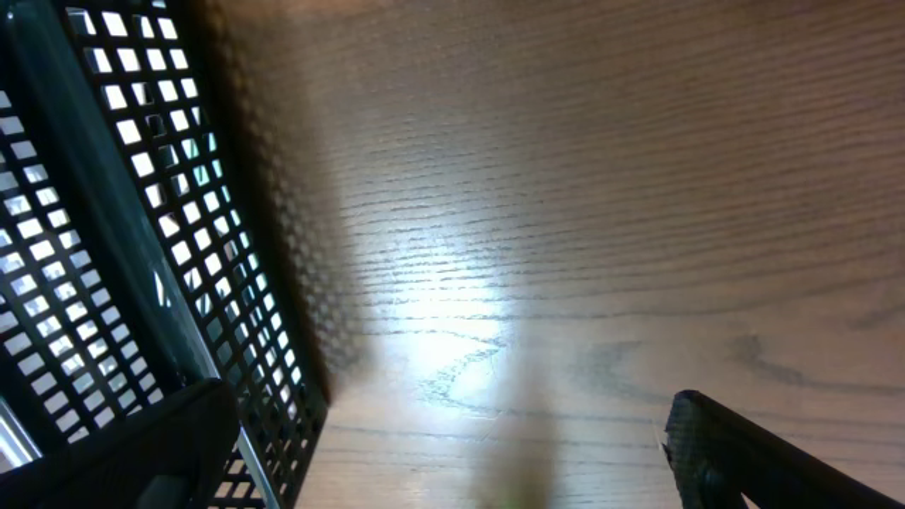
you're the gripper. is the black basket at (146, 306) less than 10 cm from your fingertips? Nope.
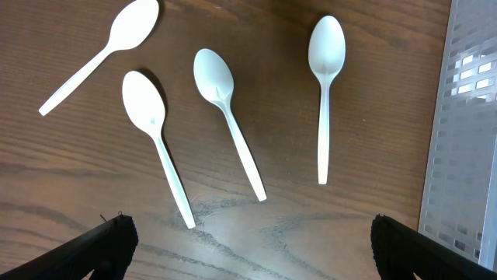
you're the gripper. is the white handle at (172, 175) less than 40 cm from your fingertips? Yep.
